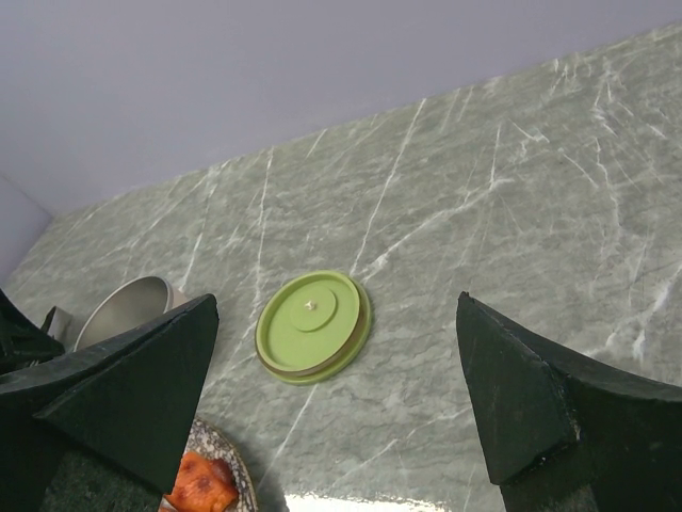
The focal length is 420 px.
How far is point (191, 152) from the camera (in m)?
0.696
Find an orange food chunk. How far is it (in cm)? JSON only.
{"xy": [205, 490], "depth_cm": 30.0}
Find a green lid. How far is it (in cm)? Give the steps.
Pixel: (313, 325)
Edge pixels: (269, 371), (356, 284)
Apparent span = sqrt((356 - 269)**2 + (371 - 284)**2) = 123 px
True span ~ 10.7 cm
Distance from the camera = focal length * true span / apparent span = 420 * 10.7 / 123 = 36.5 cm
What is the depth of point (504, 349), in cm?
10.1
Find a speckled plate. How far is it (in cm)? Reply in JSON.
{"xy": [207, 442], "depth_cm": 34.0}
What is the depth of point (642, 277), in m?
0.297
